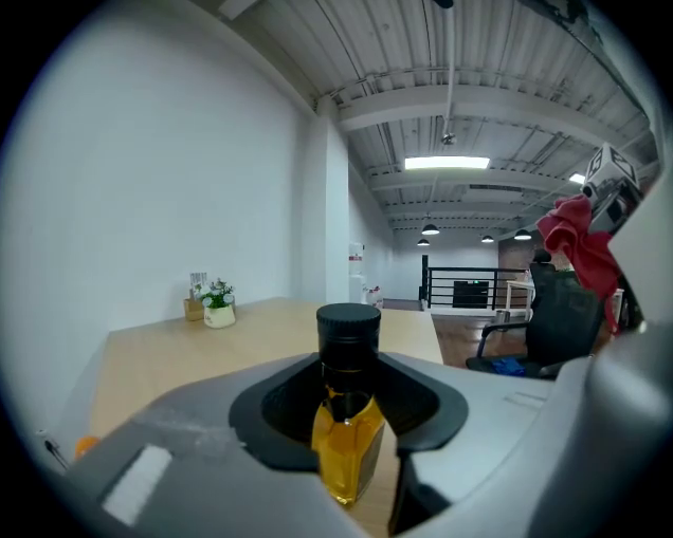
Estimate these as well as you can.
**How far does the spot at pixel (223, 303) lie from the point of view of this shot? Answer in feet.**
1.7

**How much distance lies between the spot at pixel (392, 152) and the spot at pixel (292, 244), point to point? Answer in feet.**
8.2

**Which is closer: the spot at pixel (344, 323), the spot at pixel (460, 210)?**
spot at pixel (344, 323)

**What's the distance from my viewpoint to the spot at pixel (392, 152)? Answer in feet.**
7.7

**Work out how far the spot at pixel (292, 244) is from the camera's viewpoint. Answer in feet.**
4.2

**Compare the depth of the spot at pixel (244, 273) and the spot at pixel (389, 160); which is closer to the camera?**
spot at pixel (244, 273)

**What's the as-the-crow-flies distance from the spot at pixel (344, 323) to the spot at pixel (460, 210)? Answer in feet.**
17.3

